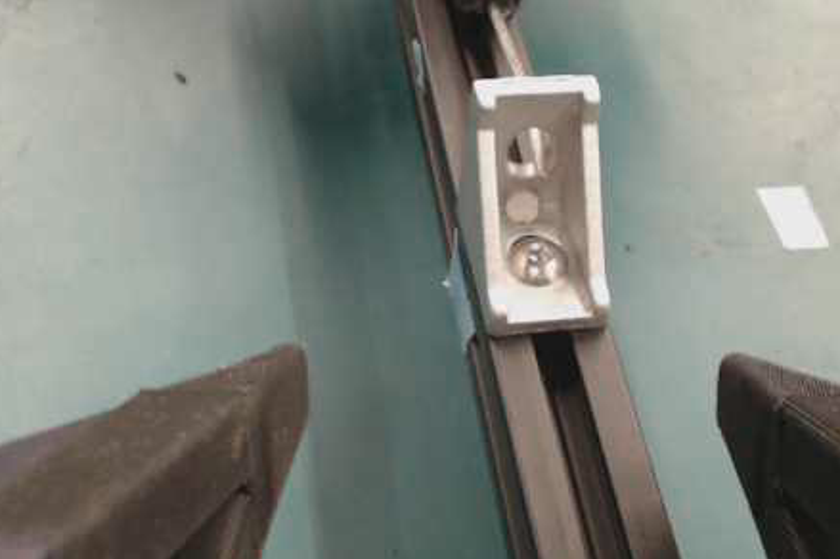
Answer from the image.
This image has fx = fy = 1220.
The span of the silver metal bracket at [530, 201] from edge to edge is 2.2 centimetres.
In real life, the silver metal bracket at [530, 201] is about 3.8 centimetres long.
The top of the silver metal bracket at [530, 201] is 6.5 centimetres above the table.
